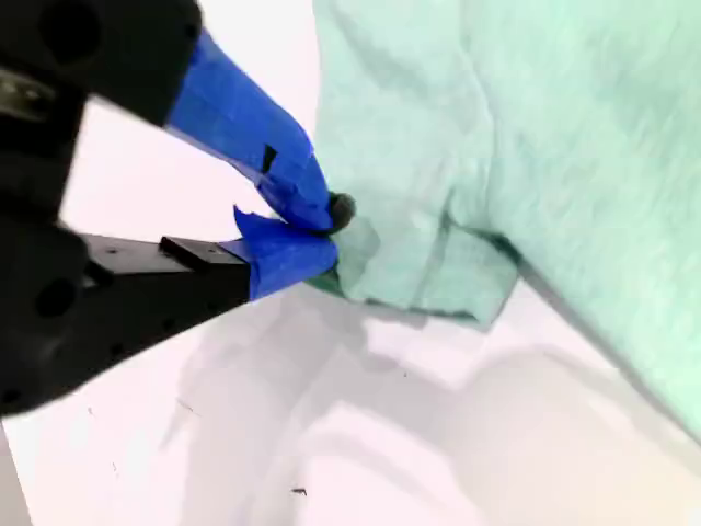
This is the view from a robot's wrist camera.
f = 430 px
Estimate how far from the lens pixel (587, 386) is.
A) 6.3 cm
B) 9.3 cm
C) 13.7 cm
C) 13.7 cm
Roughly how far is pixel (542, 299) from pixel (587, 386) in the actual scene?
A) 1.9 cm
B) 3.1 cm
B) 3.1 cm
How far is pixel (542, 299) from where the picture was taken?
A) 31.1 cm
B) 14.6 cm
B) 14.6 cm
